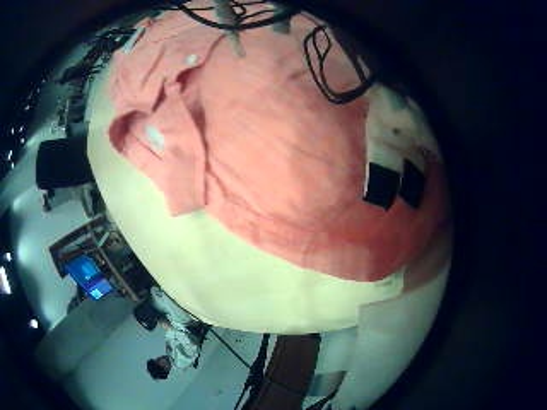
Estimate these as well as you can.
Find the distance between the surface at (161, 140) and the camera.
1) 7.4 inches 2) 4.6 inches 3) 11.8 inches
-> 2) 4.6 inches
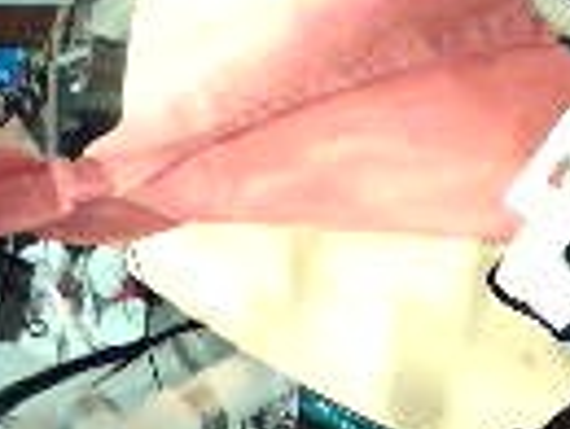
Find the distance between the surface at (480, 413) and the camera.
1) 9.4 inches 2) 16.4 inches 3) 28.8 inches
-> 1) 9.4 inches
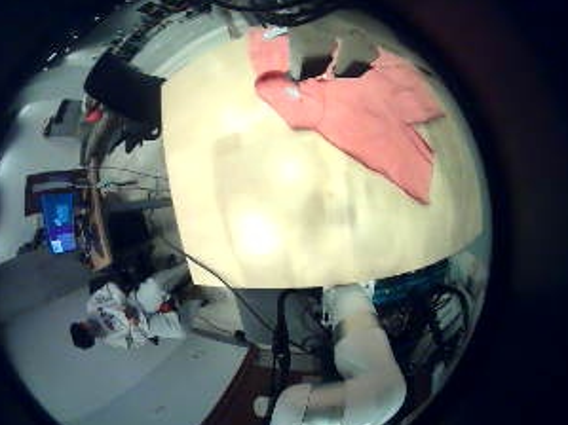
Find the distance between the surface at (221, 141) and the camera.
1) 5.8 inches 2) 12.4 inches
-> 2) 12.4 inches
